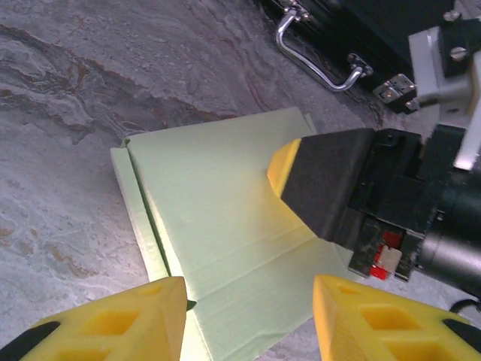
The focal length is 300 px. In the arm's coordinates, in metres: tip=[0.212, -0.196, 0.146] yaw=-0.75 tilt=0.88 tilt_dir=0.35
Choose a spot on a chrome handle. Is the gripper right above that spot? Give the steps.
Chrome handle: at (294, 14)
Going straight down, the gripper lands at: (155, 282)
Error right in the image ≈ 0.106 m
Error up in the image ≈ 0.256 m
Image right, in the arm's axes = (cos(yaw), sin(yaw)) = (cos(-0.75), sin(-0.75)) = (0.732, -0.682)
Image up, in the arm's axes = (-sin(yaw), cos(yaw)) = (0.682, 0.732)
Move = error right × image right + error up × image up = 0.106 × (0.732, -0.682) + 0.256 × (0.682, 0.732) = (0.252, 0.115) m
Goal = tip + move = (0.212, -0.196) + (0.252, 0.115) = (0.464, -0.081) m
Distance to move = √(0.252² + 0.115²) = 0.277 m
Lined up (within 0.02 m)? 0.277 ≥ 0.02, so no
